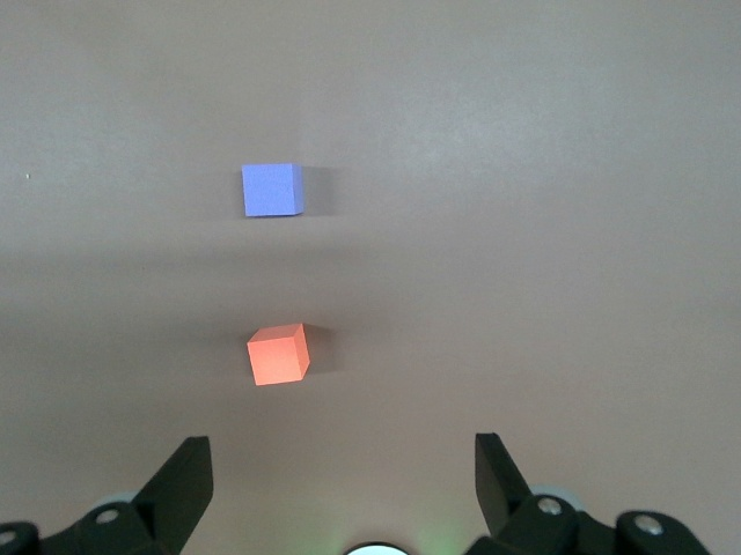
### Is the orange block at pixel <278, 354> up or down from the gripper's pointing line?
For pointing at the orange block at pixel <278, 354>, the required vertical shift in the tool frame is down.

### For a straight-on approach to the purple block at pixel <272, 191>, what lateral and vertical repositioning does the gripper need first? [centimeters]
Along its own axes, the gripper should go toward the purple block at pixel <272, 191> by 10.4cm left and 12.0cm up.

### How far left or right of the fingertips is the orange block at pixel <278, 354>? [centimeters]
The left-right offset of the orange block at pixel <278, 354> with respect to the end effector is 10.7cm left.

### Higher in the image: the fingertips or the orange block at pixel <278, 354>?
The orange block at pixel <278, 354> is higher in the image.

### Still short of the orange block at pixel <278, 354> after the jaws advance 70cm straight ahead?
No.

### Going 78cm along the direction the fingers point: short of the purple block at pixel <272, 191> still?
No.

